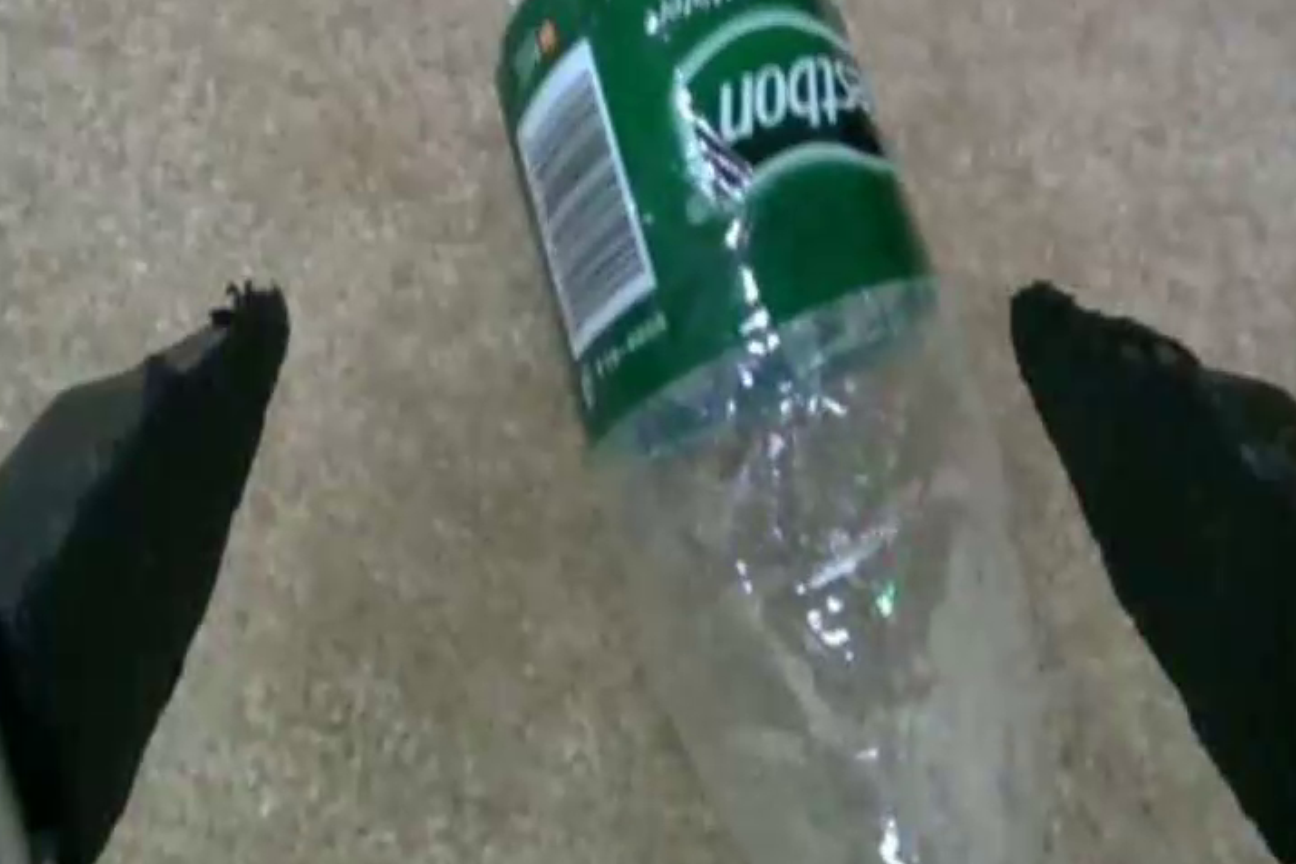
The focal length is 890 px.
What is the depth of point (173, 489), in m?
0.092
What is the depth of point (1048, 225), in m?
0.199
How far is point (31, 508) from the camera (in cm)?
7.8
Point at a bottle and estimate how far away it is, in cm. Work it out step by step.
Position in the image: (780, 408)
Edges: (572, 367), (931, 272)
Size in the image = √((931 - 572)² + (367 - 272)²) = 371 px
True size ≈ 5.3 cm
Distance = focal length × true size / size in the image = 890 × 5.3 / 371 = 12.7 cm
